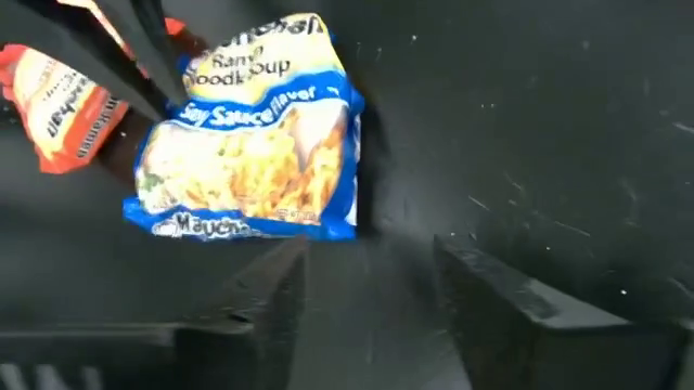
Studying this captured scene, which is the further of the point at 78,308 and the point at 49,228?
the point at 49,228

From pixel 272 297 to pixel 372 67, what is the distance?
13.9 centimetres

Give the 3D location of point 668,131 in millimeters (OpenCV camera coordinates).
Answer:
(112, -21, 122)

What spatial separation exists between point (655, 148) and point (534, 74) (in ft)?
0.165

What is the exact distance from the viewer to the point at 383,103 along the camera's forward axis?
171mm

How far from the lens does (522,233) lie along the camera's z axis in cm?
13.5

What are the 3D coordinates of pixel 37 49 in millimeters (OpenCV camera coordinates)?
(-134, -62, 154)

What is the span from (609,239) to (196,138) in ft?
0.571

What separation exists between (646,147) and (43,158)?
1.079 feet

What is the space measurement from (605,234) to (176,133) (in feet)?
0.610

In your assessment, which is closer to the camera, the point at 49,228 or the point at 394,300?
the point at 394,300

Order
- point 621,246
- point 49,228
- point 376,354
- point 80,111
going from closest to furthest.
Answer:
1. point 621,246
2. point 376,354
3. point 80,111
4. point 49,228

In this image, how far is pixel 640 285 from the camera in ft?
0.384

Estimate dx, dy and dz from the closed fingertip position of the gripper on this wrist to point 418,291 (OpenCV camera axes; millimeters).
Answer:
(20, 23, 38)

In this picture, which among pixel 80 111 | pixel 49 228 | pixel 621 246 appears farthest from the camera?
pixel 49 228

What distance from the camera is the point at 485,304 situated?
0.076m

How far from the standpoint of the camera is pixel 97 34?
171mm

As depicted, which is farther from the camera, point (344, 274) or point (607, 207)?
point (344, 274)

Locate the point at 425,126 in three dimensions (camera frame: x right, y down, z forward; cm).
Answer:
(3.6, -3.0, 15.9)

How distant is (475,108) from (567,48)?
41 millimetres

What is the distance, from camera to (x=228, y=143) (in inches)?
6.26

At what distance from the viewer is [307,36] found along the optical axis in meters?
0.159

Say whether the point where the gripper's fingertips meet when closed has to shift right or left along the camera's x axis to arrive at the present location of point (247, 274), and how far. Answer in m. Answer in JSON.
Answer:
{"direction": "left", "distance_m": 0.032}

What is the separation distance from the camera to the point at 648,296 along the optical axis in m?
0.116

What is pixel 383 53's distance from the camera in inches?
6.93

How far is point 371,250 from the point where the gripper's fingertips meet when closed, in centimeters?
5.0

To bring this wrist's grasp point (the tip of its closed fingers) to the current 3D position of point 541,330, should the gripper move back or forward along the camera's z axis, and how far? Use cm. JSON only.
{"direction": "back", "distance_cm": 5.1}
